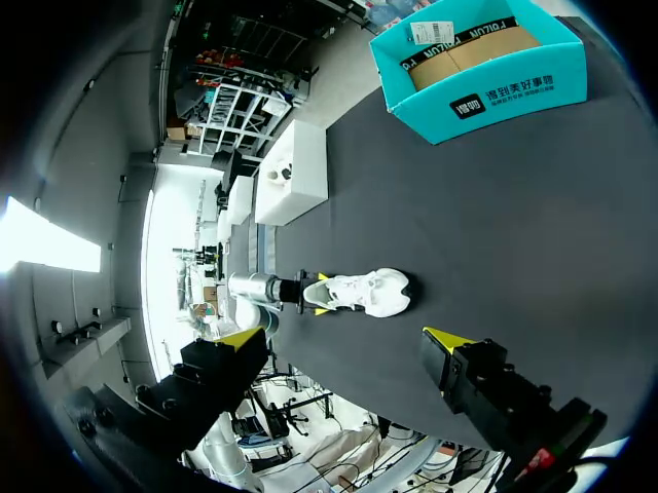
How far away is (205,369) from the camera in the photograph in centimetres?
6.2

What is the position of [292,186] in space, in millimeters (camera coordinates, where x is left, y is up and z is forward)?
(157, 201, 619)

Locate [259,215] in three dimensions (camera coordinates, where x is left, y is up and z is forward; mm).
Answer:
(380, 169, 904)

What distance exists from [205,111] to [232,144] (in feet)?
5.075

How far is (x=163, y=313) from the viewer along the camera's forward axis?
10.280 feet

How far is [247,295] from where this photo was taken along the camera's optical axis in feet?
2.203

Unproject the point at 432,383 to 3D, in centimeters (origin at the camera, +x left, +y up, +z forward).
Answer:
(-19.1, -28.5, 38.0)

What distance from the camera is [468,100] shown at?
0.811 ft

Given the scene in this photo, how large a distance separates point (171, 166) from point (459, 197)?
5455 mm

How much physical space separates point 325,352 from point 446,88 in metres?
0.791

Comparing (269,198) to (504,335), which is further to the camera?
(269,198)

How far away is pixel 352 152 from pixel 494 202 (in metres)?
0.453

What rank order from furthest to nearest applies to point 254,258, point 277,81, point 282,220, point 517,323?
point 277,81, point 254,258, point 282,220, point 517,323

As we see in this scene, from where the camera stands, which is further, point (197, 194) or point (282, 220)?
point (197, 194)

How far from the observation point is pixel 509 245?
290mm

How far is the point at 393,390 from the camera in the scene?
459 millimetres

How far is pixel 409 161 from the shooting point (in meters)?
0.458

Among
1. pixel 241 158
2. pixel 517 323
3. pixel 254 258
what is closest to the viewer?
pixel 517 323

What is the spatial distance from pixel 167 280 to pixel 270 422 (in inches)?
141.53

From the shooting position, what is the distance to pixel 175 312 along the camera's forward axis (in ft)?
3.920

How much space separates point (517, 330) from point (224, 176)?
466.6cm

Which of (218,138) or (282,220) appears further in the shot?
(218,138)

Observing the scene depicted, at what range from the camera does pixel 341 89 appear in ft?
6.613
